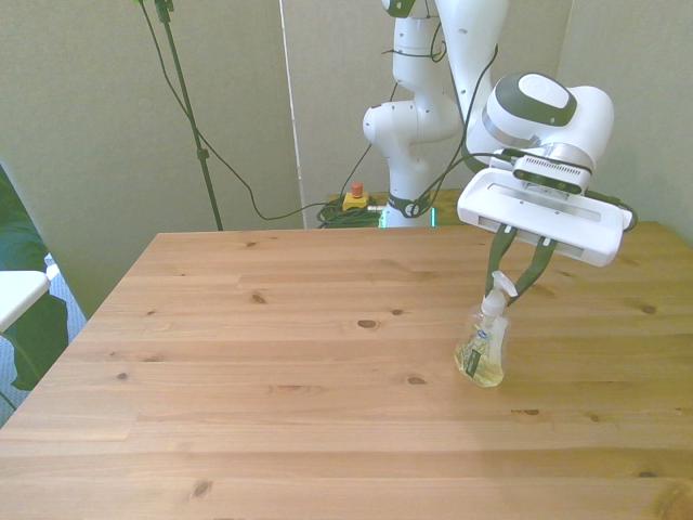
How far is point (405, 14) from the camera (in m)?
0.826
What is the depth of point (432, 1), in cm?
79.9
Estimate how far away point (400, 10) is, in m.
0.812
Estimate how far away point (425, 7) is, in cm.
80.9
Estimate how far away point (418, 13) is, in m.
0.829
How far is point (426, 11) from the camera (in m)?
0.821
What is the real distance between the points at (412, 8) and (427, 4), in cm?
2.9
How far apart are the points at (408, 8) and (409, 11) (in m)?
0.012
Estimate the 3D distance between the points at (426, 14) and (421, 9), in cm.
2.5
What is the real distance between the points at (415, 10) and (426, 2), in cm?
2.4
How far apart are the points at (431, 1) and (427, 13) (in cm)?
3.2
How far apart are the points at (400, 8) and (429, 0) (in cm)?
5.5
